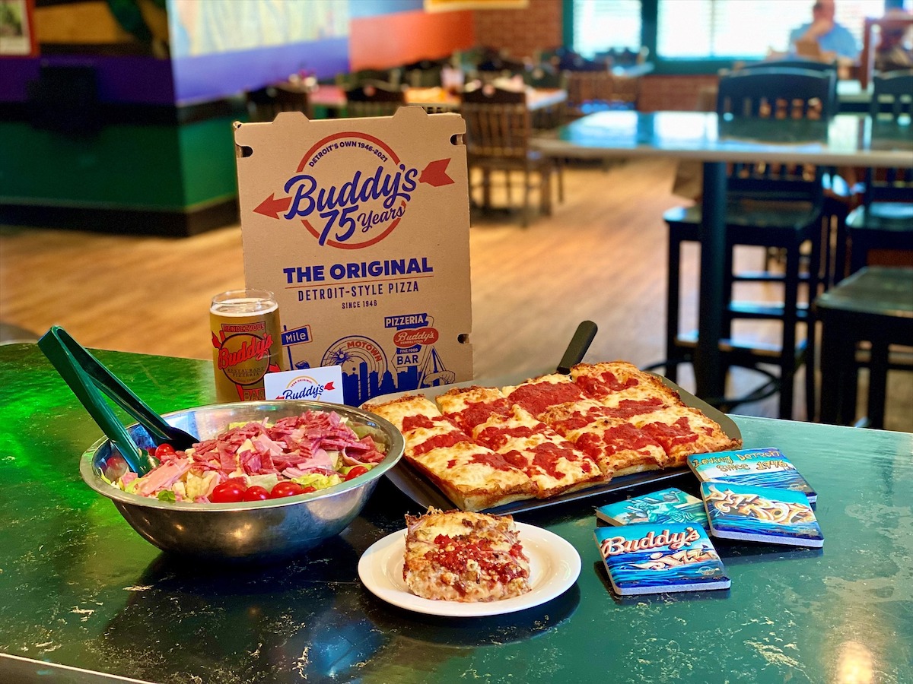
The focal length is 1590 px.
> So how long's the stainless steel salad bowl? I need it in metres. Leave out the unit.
0.25
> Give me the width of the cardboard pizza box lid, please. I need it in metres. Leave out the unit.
0.25
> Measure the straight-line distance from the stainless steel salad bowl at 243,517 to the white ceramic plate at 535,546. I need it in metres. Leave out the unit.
0.25
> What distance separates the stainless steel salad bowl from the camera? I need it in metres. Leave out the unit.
1.31
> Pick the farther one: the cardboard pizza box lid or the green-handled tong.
cardboard pizza box lid
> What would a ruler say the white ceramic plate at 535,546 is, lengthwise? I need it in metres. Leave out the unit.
0.18
